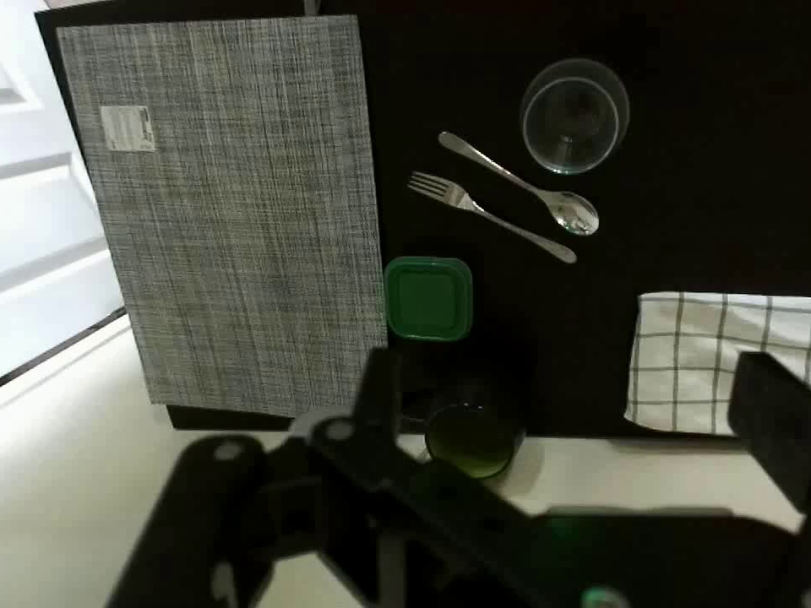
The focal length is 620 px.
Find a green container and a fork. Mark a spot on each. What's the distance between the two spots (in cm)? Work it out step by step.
Green container: at (427, 281), depth ≈ 62.0 cm
Fork: at (427, 184), depth ≈ 61.2 cm
Gap in the image plane ≈ 9.6 cm
Depth gap = 62.0 - 61.2 = 0.8 cm
Straight-line distance = √(gap in the image plane² + depth gap²) = √(9.6² + 0.8²) = 9.6 cm
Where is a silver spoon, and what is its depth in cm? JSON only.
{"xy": [573, 212], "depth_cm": 58.8}
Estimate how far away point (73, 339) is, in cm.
111.4
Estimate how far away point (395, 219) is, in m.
0.638
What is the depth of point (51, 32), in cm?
63.2
